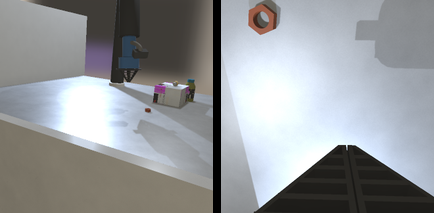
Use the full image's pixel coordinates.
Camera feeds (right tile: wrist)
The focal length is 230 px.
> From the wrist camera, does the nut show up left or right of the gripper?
left
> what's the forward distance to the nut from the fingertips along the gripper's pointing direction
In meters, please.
0.100 meters
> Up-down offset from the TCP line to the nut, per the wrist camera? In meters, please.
up: 0.046 meters
